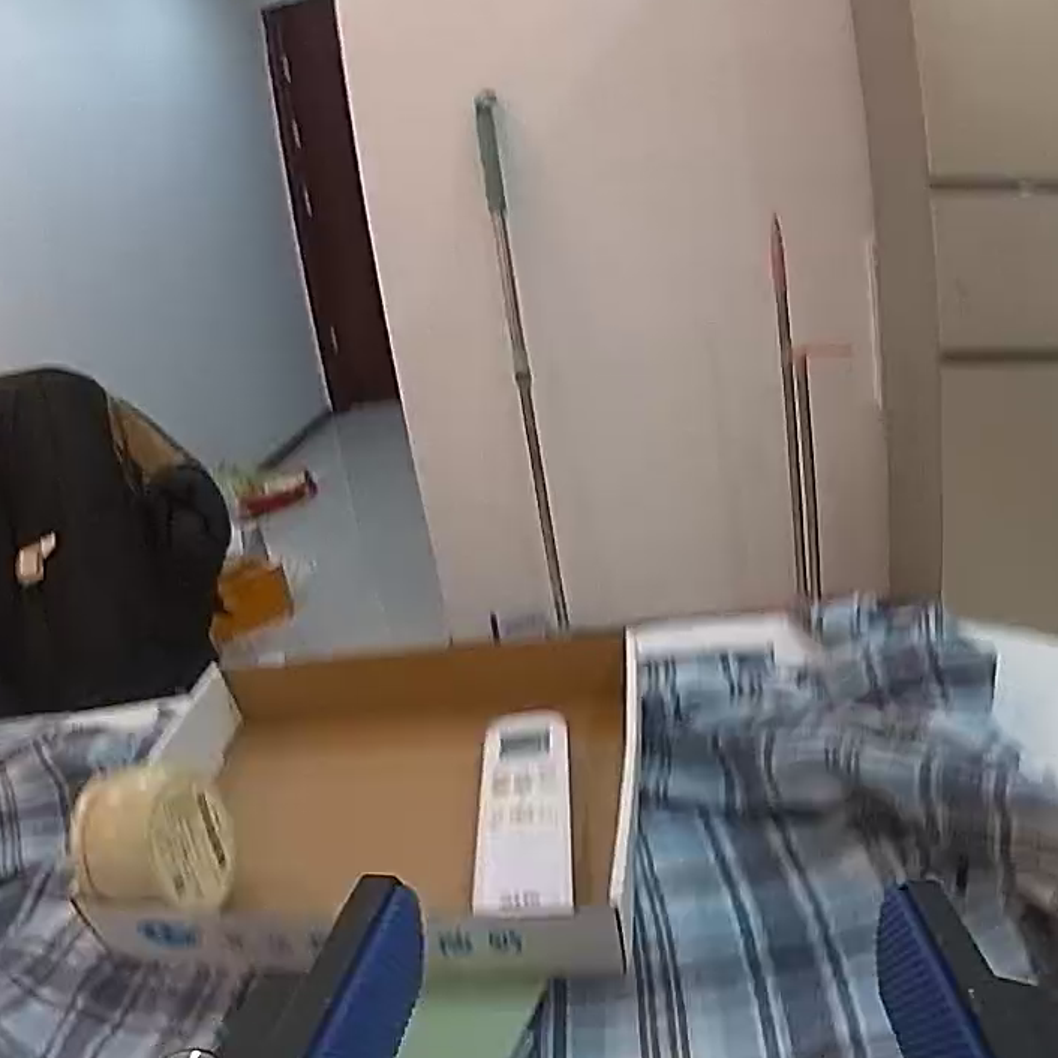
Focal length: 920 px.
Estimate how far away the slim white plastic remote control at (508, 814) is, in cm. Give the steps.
Actual size ≈ 4.2 cm
Edge pixels: (475, 815), (570, 813)
Size in the image = √((570 - 475)² + (815 - 813)²) = 95 px
Distance = focal length · actual size / size in the image = 920 · 4.2 / 95 = 40.7 cm
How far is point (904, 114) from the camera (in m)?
1.112
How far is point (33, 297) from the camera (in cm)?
208.5
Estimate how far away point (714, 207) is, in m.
1.523
